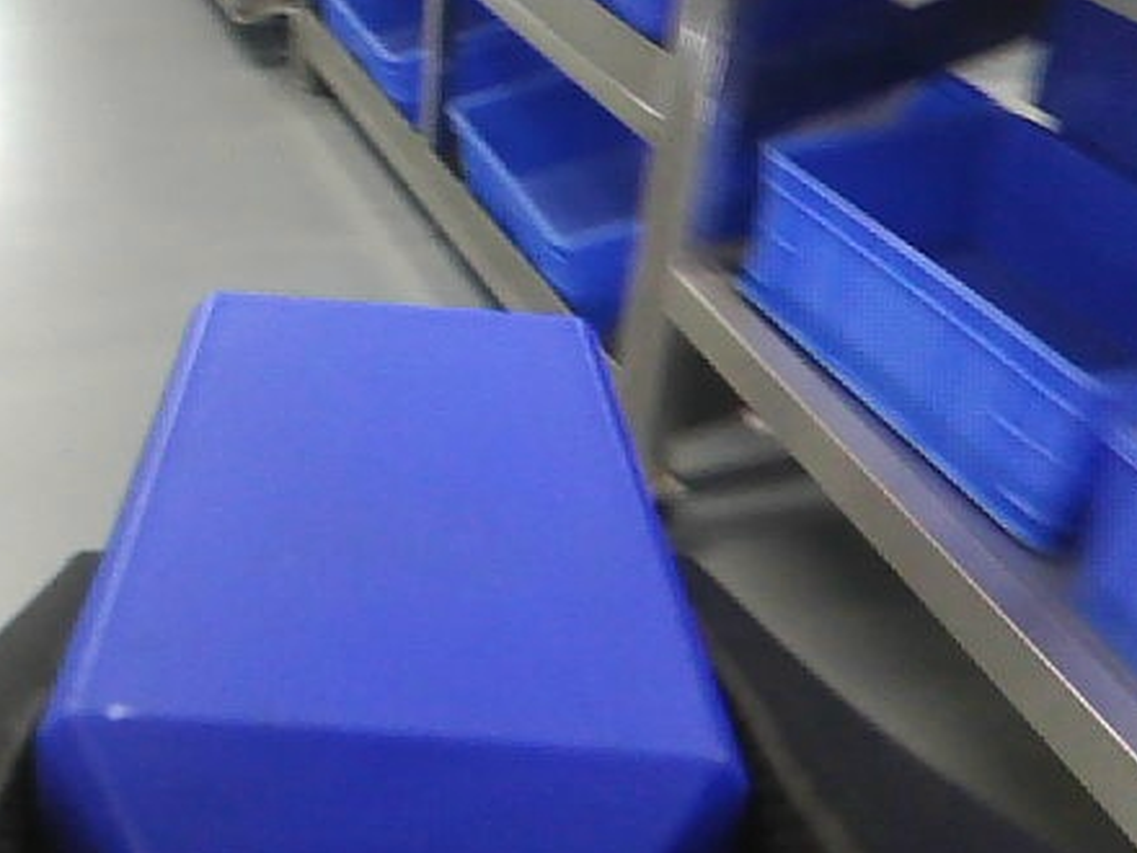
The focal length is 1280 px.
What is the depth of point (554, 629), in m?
0.095
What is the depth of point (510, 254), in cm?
179.6
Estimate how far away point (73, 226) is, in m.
2.169
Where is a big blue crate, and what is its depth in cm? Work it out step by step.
Pixel: (383, 725)
Edge pixels: (74, 641), (699, 645)
Size in pixels = sqrt((699 - 74)^2 + (645 - 641)^2) = 625 px
True size: about 4.5 cm
Depth = focal length * true size / size in pixels = 1280 * 4.5 / 625 = 9.2 cm
